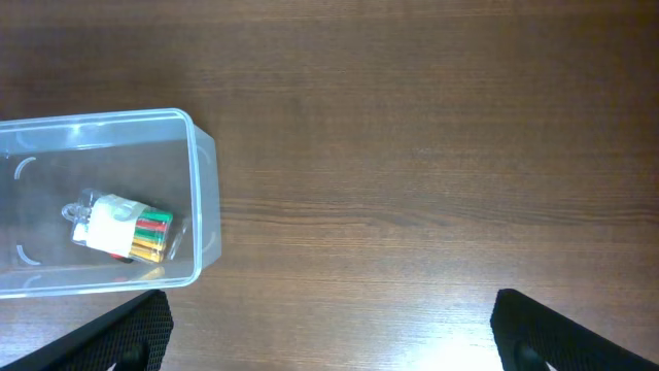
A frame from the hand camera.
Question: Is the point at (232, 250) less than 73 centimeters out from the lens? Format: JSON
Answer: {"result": true}

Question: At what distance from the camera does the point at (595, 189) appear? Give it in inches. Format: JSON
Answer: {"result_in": 16.7}

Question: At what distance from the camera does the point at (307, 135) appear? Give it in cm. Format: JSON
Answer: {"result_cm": 44.4}

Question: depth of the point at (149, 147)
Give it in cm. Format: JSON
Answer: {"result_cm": 45.1}

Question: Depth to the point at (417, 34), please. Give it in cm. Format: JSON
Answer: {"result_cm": 44.6}

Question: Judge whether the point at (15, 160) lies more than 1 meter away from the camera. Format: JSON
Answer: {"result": false}

